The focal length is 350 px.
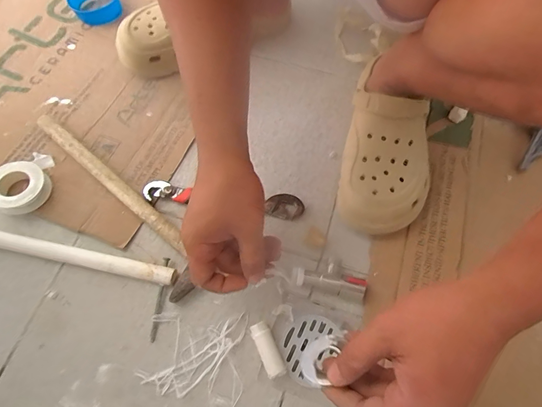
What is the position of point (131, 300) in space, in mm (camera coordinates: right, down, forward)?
(-164, 115, 423)

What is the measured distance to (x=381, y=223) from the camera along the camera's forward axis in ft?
1.36

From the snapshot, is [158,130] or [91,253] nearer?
[91,253]

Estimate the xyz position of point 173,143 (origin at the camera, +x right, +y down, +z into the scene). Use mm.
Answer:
(-137, -86, 502)

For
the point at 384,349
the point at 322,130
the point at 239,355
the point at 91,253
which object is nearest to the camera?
the point at 384,349

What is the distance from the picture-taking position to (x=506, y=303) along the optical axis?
209mm

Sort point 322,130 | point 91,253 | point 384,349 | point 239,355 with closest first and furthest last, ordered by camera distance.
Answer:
1. point 384,349
2. point 239,355
3. point 91,253
4. point 322,130

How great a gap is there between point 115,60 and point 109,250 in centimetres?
31.0

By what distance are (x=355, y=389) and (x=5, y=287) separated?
41.3cm

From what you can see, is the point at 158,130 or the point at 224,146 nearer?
the point at 224,146

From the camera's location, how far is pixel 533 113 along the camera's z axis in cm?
21.2

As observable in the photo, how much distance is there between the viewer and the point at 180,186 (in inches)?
18.95

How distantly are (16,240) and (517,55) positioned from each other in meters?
0.53

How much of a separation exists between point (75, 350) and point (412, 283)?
0.40m

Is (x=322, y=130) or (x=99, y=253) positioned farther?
(x=322, y=130)

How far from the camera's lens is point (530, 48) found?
16.1 cm

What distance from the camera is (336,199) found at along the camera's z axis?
469 millimetres

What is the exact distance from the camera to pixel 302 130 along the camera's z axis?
1.692ft

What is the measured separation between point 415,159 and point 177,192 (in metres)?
0.31

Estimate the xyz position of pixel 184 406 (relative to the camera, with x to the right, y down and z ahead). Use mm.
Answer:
(-91, 216, 375)

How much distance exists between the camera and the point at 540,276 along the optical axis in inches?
8.24

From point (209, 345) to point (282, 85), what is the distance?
1.298 feet

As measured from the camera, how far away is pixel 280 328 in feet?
1.34
